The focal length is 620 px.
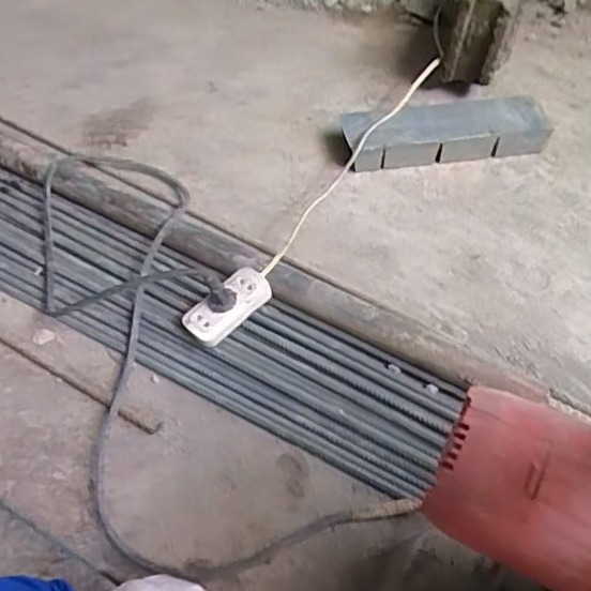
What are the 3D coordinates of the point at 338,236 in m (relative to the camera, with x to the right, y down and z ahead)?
(0.067, -0.092, 0.964)

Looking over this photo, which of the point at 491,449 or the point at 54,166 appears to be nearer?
the point at 491,449

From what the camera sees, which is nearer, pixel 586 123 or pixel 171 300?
pixel 171 300

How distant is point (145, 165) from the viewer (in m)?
1.075

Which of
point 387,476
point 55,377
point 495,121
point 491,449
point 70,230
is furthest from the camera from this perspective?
point 495,121

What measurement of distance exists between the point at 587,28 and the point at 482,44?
46.3 cm

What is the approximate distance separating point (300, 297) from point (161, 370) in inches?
8.12

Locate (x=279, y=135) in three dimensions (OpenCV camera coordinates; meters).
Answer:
(-0.028, -0.290, 1.128)

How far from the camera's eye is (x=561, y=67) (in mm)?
1271

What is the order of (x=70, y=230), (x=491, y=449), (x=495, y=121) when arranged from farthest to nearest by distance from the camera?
(x=495, y=121) → (x=70, y=230) → (x=491, y=449)

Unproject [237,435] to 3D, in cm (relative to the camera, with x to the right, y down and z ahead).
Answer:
(-7.0, 16.8, 75.1)

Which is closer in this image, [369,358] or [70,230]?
[369,358]

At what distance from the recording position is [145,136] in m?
1.125

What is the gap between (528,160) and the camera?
1086 mm

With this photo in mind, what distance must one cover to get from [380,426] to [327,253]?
30.0 cm

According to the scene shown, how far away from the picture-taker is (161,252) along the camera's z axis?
0.894 meters

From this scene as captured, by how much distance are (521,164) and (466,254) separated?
0.255 m

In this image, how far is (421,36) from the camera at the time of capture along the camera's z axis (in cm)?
139.9

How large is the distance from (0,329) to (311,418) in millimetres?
435

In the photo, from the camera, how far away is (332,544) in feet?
2.208

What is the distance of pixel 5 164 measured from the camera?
1023mm

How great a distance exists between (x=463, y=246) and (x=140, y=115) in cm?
63.9

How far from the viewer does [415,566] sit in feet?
1.947
